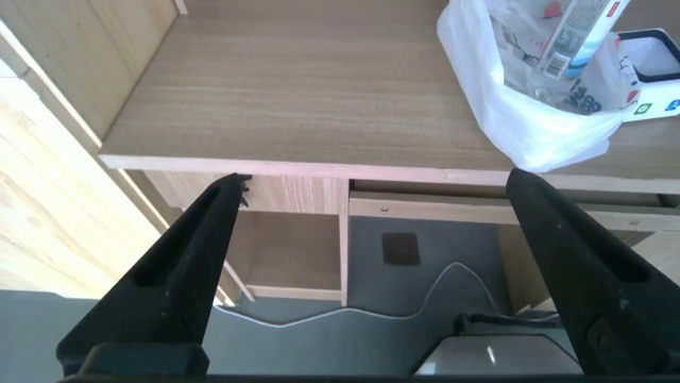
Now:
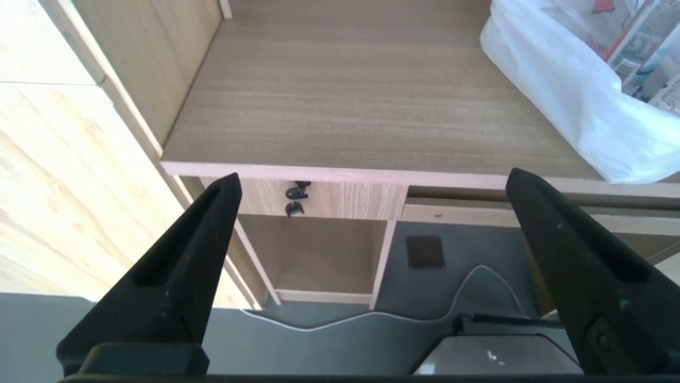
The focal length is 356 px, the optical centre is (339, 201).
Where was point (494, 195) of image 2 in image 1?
[436, 189]
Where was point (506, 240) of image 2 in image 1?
[480, 237]
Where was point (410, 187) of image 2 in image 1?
[351, 181]
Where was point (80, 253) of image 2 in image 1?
[42, 248]
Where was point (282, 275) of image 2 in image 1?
[253, 271]
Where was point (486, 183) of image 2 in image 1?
[420, 176]
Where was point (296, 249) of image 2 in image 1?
[269, 245]
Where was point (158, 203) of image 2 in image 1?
[106, 196]
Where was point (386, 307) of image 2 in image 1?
[359, 304]
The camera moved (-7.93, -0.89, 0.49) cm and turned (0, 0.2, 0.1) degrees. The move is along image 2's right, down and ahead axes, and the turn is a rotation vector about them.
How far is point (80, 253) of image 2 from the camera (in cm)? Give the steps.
Same point in image 1: (42, 248)
Lens distortion: small
Corrected for the turn = (42, 248) rotated by (0, -0.2, -0.1) degrees = (40, 249)
Disparity in x = 40 - 80 = -40 px
Pixels from centre = 40 - 339 = -299 px
Depth = (focal length · move right - pixels from centre · move ahead) / disparity = (356 · (-7.93) - (-299) · 0.49) / (-40) = (-2823.08 - (-146.51)) / (-40) = -2676.57 / (-40) = 66.9 cm
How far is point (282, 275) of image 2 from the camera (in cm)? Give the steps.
Same point in image 1: (253, 271)
Lens distortion: small
Corrected for the turn = (253, 271) rotated by (0, -0.2, -0.1) degrees = (252, 271)
Disparity in x = 252 - 282 = -30 px
Pixels from centre = 252 - 339 = -87 px
Depth = (focal length · move right - pixels from centre · move ahead) / disparity = (356 · (-7.93) - (-87) · 0.49) / (-30) = (-2823.08 - (-42.63)) / (-30) = -2780.45 / (-30) = 92.7 cm
